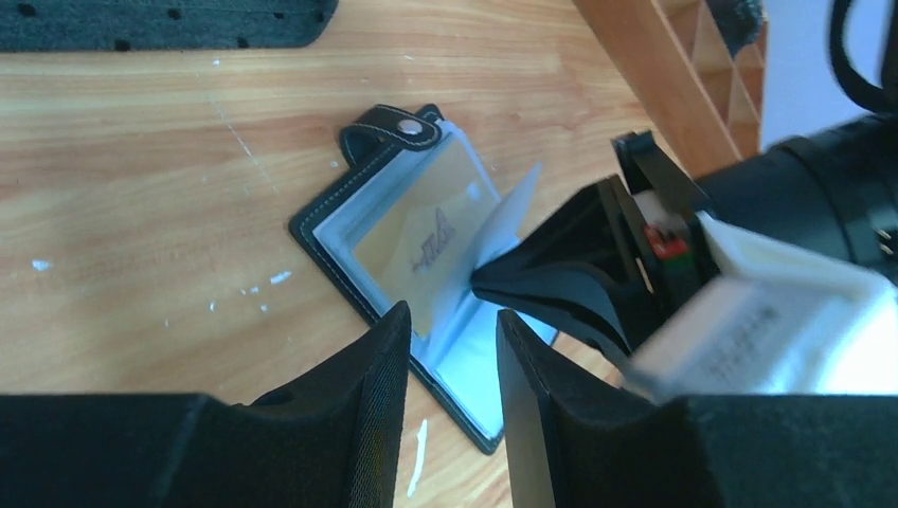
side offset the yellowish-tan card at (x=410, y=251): Left by 2 cm.
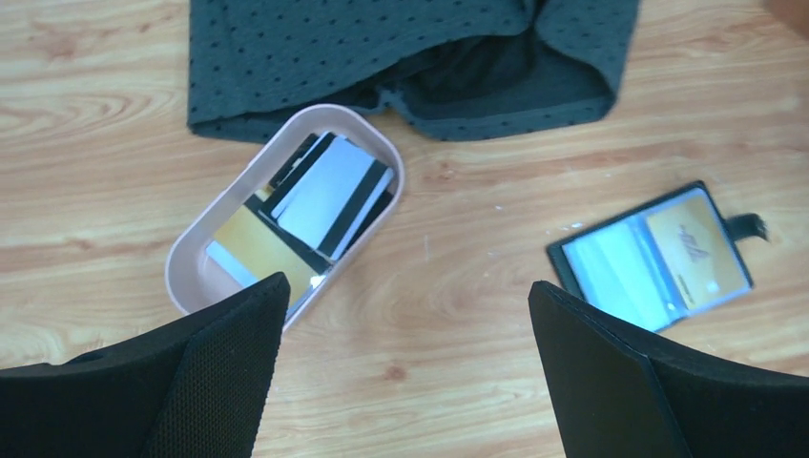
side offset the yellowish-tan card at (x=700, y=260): Right by 24 cm.
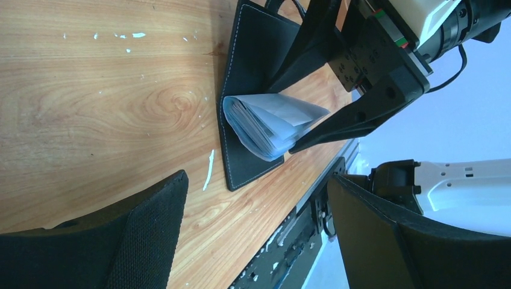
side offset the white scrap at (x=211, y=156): Left by 4 cm.
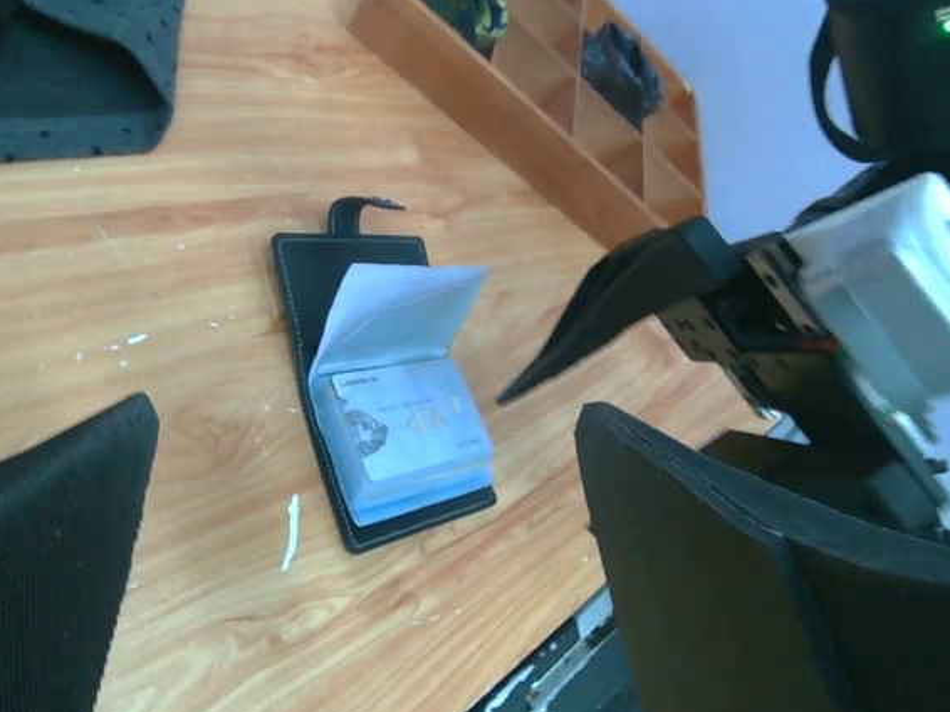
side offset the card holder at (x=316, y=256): Left by 3 cm.
